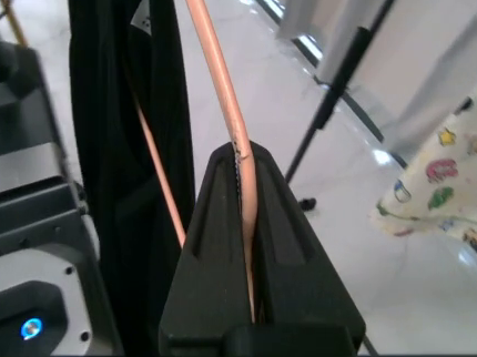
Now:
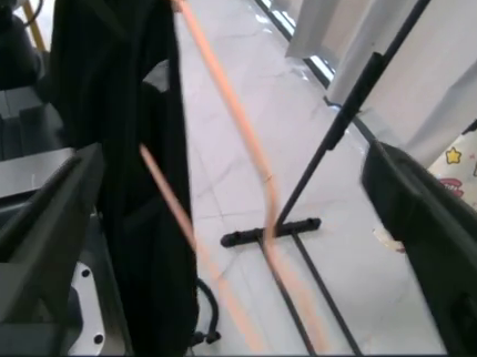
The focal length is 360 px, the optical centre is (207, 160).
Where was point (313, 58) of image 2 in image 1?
[301, 38]
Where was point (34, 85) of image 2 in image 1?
[7, 81]
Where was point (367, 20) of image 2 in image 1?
out of view
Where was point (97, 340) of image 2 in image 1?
[83, 338]
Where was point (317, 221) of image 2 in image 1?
[312, 201]
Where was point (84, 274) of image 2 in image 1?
[68, 271]
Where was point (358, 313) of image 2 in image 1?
[357, 289]
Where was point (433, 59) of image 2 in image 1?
[420, 31]
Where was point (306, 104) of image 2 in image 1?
[296, 85]
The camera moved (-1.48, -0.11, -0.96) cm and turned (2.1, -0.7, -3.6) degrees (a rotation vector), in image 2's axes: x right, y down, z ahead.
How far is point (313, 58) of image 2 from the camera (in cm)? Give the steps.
Same point in image 1: (301, 38)
Lens distortion: small
Corrected for the turn = (301, 38) rotated by (-2.1, 0.7, 3.6) degrees = (312, 58)
Disparity in x = 312 - 313 = -1 px, too small to triangulate
Estimated depth ~ 215.5 cm
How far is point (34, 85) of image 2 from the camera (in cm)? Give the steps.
Same point in image 1: (7, 81)
Lens distortion: small
Corrected for the turn = (7, 81) rotated by (-2.1, 0.7, 3.6) degrees = (19, 83)
Disparity in x = 19 - 34 = -15 px
Pixels from centre = 19 - 207 = -188 px
Depth = (focal length * move right - pixels from centre * move ahead) / disparity = (360 * (-1.48) - (-188) * (-0.96)) / (-15) = (-532.8 - 180.48) / (-15) = -713.28 / (-15) = 47.6 cm
